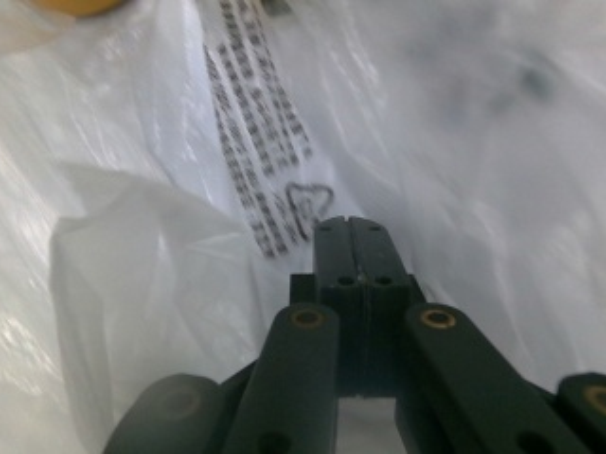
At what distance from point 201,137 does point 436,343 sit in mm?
125

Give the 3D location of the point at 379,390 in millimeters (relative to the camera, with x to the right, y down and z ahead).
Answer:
(15, 33, 82)

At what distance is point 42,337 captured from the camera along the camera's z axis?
16.5 centimetres

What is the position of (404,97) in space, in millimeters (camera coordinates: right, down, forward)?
(38, -48, 152)

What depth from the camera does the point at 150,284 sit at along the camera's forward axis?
158mm

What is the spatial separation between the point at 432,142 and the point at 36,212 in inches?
6.19

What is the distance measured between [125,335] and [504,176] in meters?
0.153

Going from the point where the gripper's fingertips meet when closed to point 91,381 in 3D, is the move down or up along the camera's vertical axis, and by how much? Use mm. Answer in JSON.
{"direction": "down", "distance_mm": 51}

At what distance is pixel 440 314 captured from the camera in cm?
7.1

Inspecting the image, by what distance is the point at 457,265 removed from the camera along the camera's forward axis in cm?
14.2

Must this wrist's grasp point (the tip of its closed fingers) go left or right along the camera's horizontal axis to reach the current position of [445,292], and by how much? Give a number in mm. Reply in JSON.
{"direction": "right", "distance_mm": 38}

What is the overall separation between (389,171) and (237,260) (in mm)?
64

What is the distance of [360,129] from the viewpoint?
14.8cm

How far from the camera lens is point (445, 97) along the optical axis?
15.0cm

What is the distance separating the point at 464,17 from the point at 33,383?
214mm

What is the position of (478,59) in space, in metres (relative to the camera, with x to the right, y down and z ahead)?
(0.063, -0.060, 0.146)

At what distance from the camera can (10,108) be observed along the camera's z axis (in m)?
0.166

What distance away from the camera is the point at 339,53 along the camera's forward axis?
14.9 cm

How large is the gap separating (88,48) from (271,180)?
9.3 cm

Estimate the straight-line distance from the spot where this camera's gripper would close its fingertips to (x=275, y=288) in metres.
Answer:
0.040

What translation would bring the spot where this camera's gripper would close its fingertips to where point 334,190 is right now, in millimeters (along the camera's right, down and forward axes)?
(1, -22, 35)

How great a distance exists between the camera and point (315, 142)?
0.478 ft
